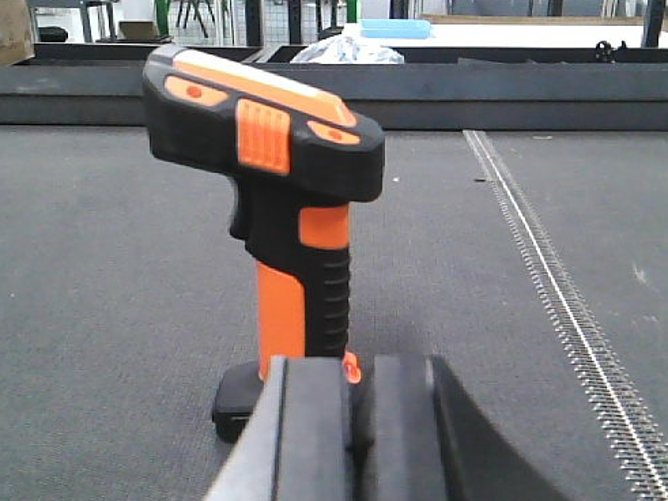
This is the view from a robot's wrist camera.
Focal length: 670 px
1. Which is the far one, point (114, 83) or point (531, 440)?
point (114, 83)
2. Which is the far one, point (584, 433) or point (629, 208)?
point (629, 208)
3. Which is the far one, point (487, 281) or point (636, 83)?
point (636, 83)
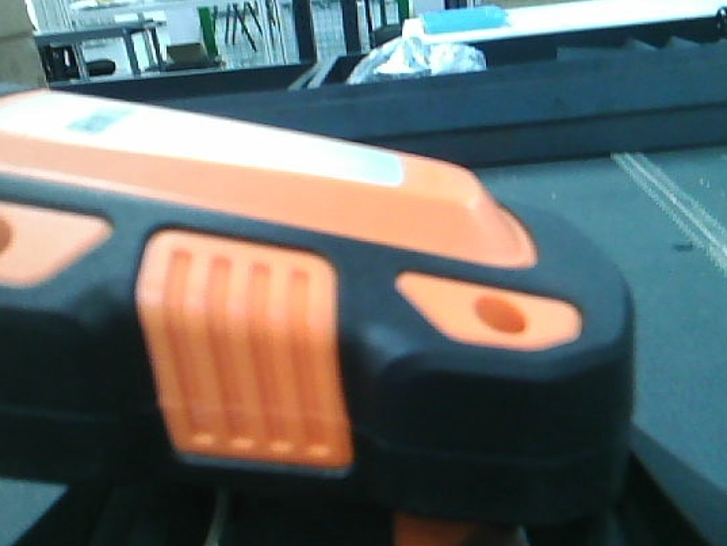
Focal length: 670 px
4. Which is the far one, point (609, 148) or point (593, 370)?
point (609, 148)
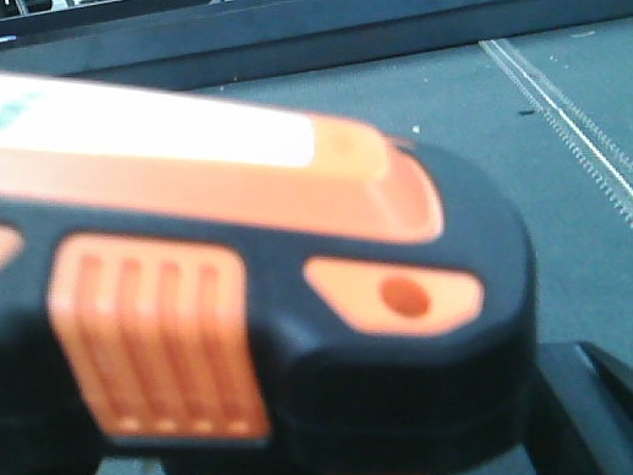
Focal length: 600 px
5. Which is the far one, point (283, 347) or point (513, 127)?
point (513, 127)
